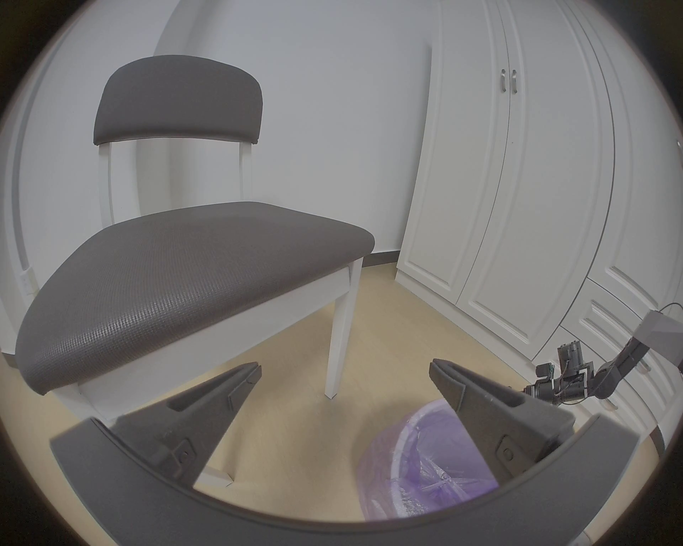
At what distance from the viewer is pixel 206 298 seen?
0.299 feet

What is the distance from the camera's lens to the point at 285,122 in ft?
1.945

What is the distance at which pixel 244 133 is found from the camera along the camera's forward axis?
33.8 cm

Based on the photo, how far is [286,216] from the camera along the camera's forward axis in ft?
0.900

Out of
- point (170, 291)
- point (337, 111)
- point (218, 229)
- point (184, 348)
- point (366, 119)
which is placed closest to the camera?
point (170, 291)

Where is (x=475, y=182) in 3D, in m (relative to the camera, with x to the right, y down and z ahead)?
(0.523, -0.357, 0.571)

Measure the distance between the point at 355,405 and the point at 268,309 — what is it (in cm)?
41.7

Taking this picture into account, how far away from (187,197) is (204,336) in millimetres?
732

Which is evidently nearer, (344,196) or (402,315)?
(402,315)

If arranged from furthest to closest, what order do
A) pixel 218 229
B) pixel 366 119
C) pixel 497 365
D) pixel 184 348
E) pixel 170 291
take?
1. pixel 366 119
2. pixel 497 365
3. pixel 218 229
4. pixel 184 348
5. pixel 170 291

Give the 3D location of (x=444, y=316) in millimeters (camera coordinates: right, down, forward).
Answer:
(501, 202, 809)

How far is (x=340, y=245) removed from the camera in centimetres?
18.8

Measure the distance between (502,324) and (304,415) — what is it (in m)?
0.747

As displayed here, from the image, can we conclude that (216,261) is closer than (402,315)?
Yes

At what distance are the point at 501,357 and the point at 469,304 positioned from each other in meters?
0.269

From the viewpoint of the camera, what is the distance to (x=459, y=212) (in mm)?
661

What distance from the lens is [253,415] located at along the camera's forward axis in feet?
1.165

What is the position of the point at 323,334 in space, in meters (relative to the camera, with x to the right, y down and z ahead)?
(-0.061, 0.216, 0.640)

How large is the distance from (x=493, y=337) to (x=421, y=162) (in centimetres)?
85.0

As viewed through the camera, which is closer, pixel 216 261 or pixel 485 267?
pixel 216 261

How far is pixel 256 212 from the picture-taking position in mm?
288

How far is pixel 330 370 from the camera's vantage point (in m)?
0.378

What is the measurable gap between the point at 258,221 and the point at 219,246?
0.325ft
